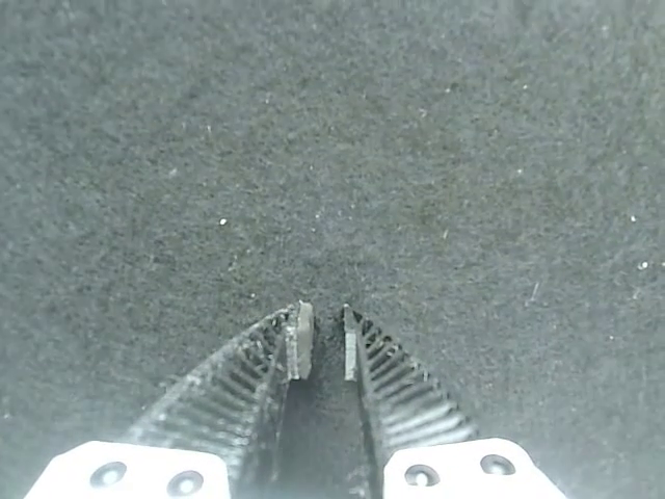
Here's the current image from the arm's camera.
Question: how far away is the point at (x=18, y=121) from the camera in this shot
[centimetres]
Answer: 13.9 centimetres

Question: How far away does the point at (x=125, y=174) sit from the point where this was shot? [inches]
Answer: 5.6 inches

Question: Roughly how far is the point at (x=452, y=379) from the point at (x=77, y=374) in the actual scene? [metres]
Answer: 0.114 metres

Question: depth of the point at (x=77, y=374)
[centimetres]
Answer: 14.4 centimetres

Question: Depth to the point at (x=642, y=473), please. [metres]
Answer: 0.144 metres

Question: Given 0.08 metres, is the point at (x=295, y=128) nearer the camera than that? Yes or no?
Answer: No

